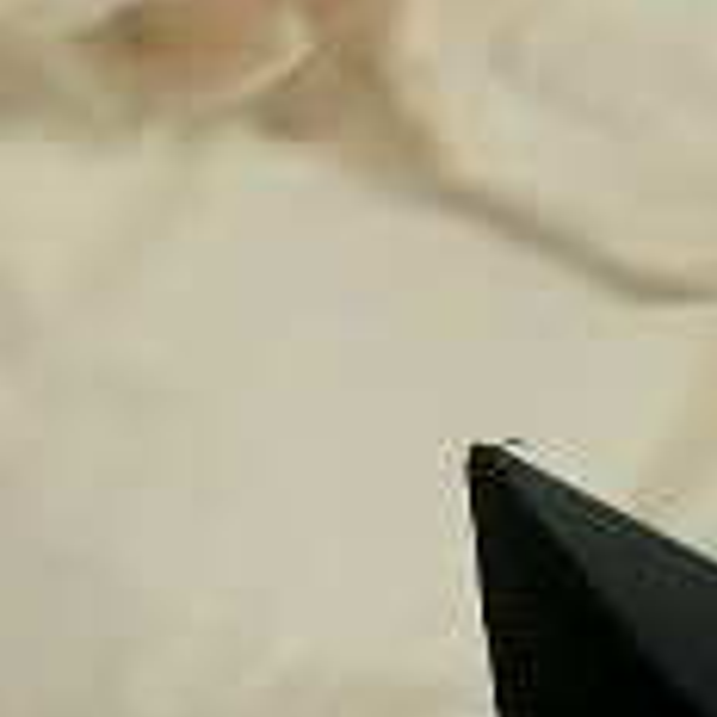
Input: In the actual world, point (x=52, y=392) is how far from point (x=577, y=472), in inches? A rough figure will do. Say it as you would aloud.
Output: ten inches
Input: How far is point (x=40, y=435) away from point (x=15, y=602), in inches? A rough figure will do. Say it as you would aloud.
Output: two inches
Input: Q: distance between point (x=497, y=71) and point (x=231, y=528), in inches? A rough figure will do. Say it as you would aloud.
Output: six inches
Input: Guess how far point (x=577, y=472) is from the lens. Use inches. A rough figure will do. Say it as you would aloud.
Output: twenty-three inches
